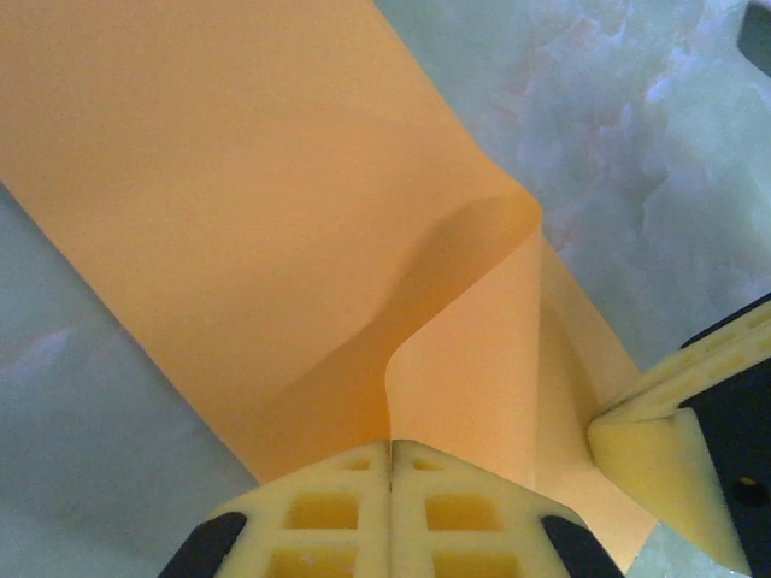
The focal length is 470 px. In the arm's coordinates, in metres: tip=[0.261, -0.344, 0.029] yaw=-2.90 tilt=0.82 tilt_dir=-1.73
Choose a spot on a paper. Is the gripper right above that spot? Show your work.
Paper: pixel (240, 228)
Going straight down, the gripper lands at: (367, 431)
Error right in the image ≈ -0.032 m
Error up in the image ≈ 0.044 m
Image right, in the arm's axes = (cos(yaw), sin(yaw)) = (cos(-2.90), sin(-2.90)) = (-0.971, -0.239)
Image up, in the arm's axes = (-sin(yaw), cos(yaw)) = (0.239, -0.971)
Move = error right × image right + error up × image up = -0.032 × (-0.971, -0.239) + 0.044 × (0.239, -0.971) = (0.042, -0.035) m
Goal = tip + move = (0.261, -0.344) + (0.042, -0.035) = (0.303, -0.379) m
Distance to move = √(0.042² + (-0.035)²) = 0.055 m
Lined up (within 0.02 m)? 0.055 ≥ 0.02, so no
